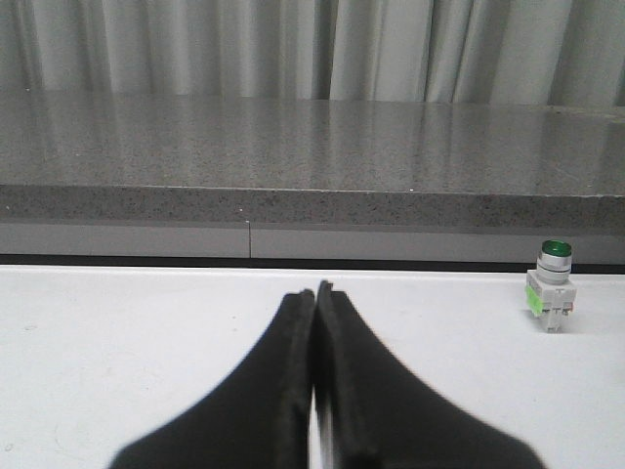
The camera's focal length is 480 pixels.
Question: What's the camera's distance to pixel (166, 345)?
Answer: The depth is 16.3 inches.

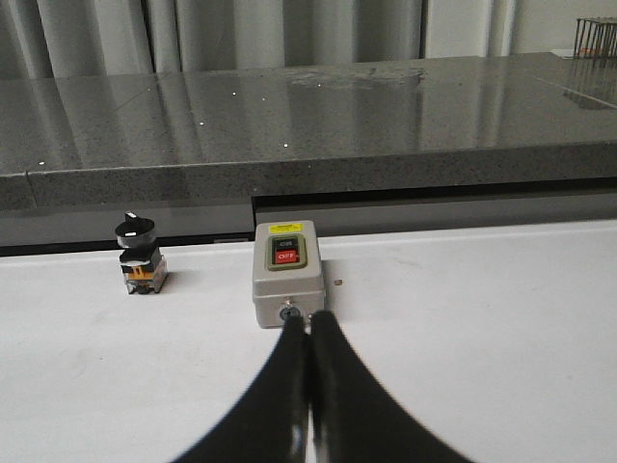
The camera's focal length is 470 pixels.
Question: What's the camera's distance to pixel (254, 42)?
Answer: The depth is 41.9 inches.

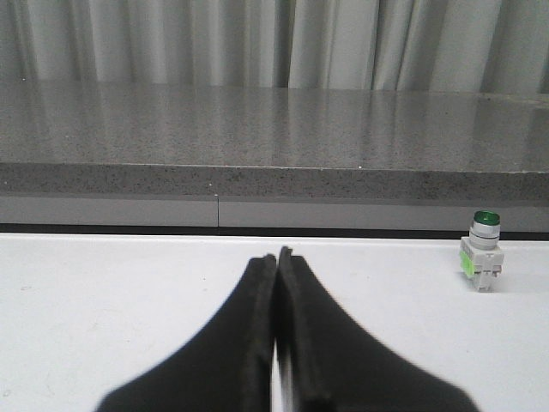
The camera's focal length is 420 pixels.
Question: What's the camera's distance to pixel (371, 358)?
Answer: The depth is 2.7 inches.

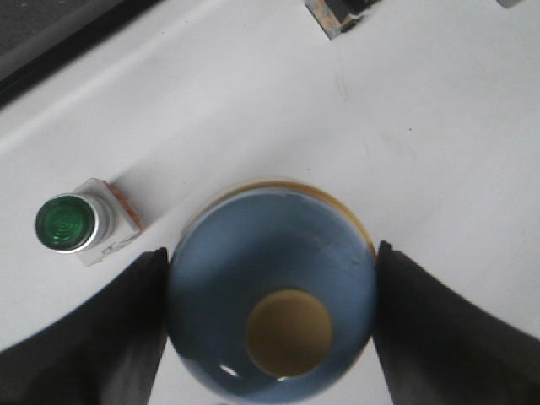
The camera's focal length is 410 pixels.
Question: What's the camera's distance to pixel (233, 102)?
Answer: The depth is 10.9 inches.

